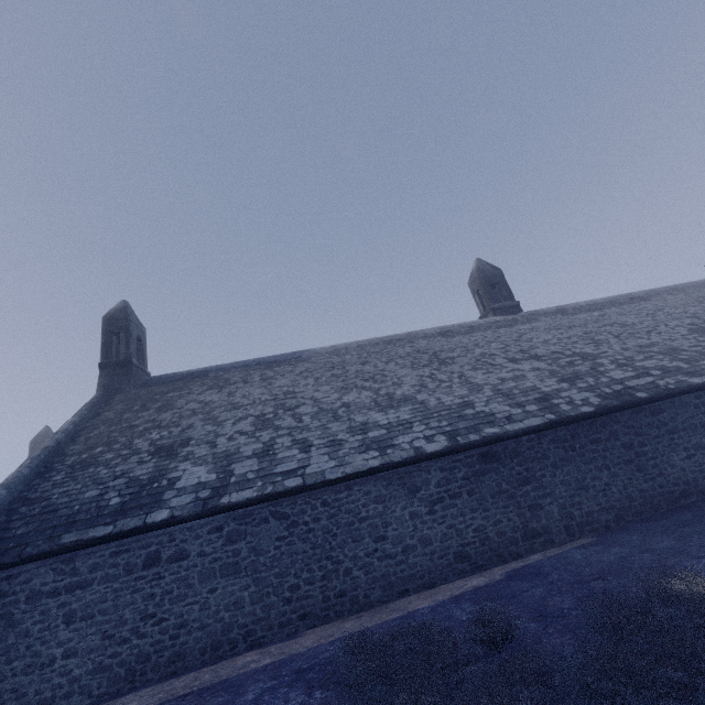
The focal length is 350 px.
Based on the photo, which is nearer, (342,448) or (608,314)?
(342,448)

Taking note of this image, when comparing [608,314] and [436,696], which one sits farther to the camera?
[608,314]

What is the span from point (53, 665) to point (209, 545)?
331 cm

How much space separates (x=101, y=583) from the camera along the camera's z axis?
7.41 meters

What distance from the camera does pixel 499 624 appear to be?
16.1ft

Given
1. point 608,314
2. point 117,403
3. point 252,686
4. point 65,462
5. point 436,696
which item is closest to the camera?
point 436,696

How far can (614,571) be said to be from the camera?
6.43 metres

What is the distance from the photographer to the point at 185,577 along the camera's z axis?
25.0 feet

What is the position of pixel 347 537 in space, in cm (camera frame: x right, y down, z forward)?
(-12, 433, 828)

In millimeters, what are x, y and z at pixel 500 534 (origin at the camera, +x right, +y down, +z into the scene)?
(3651, 4493, 8688)

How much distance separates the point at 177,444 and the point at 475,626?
351 inches

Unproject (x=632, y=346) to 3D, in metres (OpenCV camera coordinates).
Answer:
(11.22, -0.24, 14.10)

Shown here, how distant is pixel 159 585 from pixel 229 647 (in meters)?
1.95

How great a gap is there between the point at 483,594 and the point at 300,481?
4464 mm

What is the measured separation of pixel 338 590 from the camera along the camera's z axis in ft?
25.7

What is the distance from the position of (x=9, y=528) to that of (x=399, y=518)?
29.5 feet

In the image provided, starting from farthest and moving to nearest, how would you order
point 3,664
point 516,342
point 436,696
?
point 516,342
point 3,664
point 436,696

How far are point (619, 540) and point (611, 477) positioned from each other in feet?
6.69

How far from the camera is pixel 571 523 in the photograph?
8.98 meters

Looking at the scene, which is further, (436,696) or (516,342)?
(516,342)

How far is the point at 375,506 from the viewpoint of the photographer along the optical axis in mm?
8609

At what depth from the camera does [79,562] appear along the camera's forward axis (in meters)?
7.51

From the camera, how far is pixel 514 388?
11703mm
